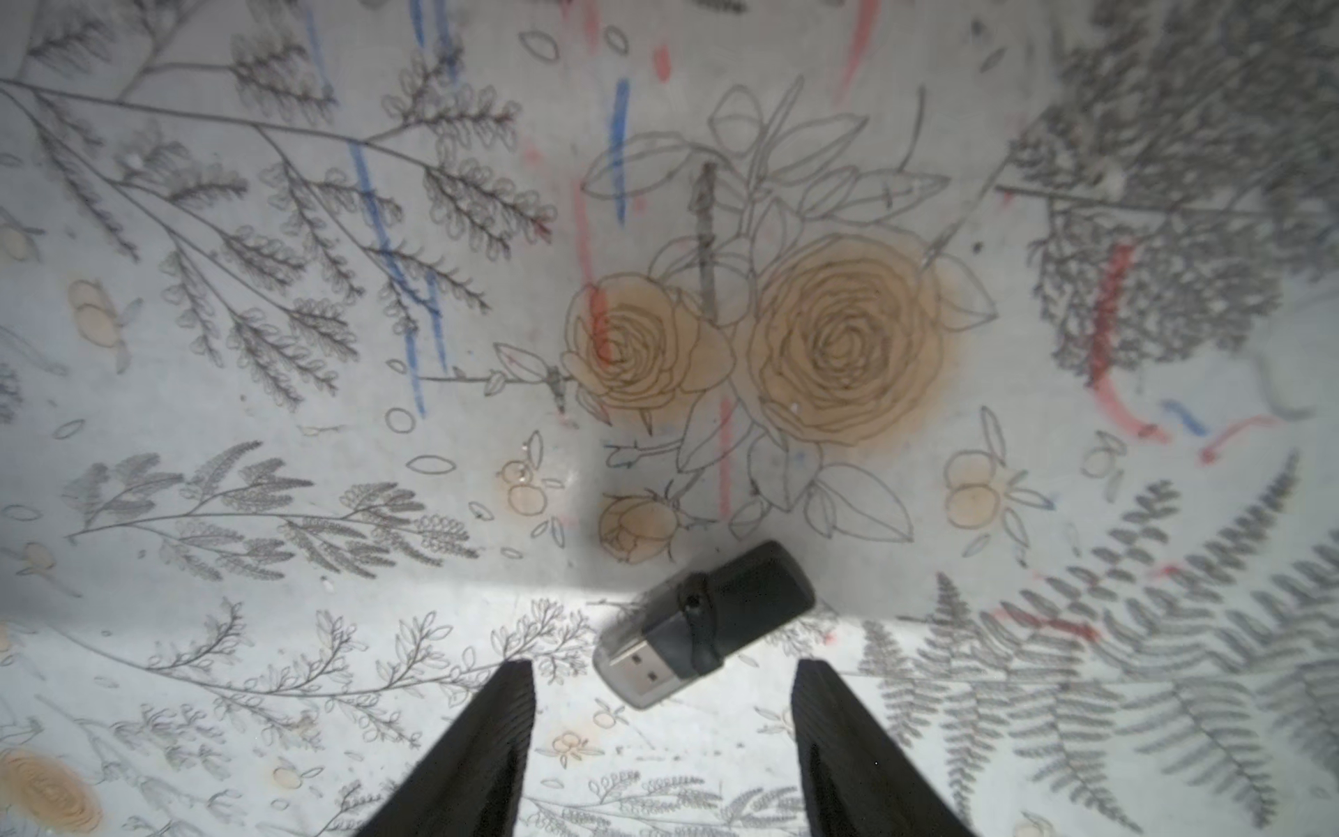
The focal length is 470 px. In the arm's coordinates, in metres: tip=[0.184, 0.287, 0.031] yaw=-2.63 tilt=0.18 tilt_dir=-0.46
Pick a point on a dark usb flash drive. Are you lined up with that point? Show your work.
Dark usb flash drive: pixel (727, 605)
Going straight down, the gripper lands at: (672, 634)
Offset right in the picture ≈ 0.012 m
Offset up in the picture ≈ 0.008 m
Picture right, in the arm's axes = (cos(yaw), sin(yaw)) = (cos(-2.63), sin(-2.63)) = (-0.872, -0.490)
Picture up, in the arm's axes = (-sin(yaw), cos(yaw)) = (0.490, -0.872)
Move = offset right × picture right + offset up × picture up = 0.012 × (-0.872, -0.490) + 0.008 × (0.490, -0.872) = (-0.007, -0.013) m
Target = tip + move = (0.184, 0.287) + (-0.007, -0.013) = (0.177, 0.274) m
Distance to move = √((-0.007)² + (-0.013)²) = 0.015 m
Lined up (within 0.02 m)? 0.015 < 0.02, so yes
